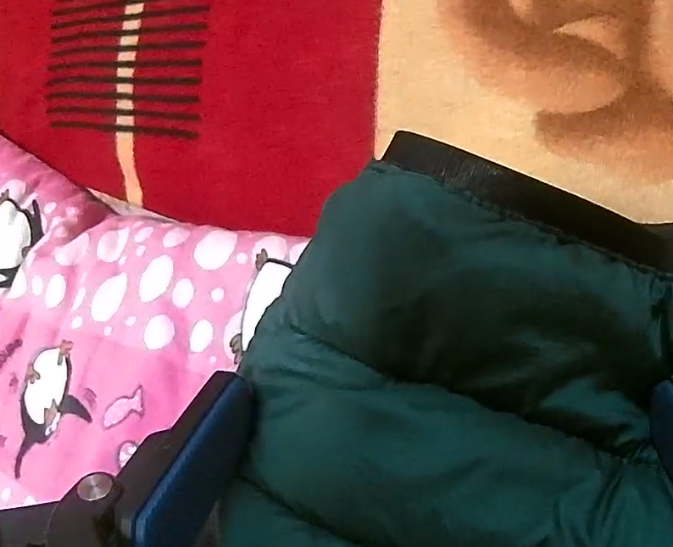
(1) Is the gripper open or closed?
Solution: The gripper is open.
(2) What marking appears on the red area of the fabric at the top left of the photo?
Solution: The red area bears a series of dark, roughly parallel stripes crossing a pale vertical band.
(3) What's the camera's distance to pixel (325,362) in centimetres? No need to be exact. Use a full sentence.
Solution: In this image, the depth of pixel (325,362) is roughly 12 cm.
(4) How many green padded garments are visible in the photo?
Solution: There is one green padded garment visible.
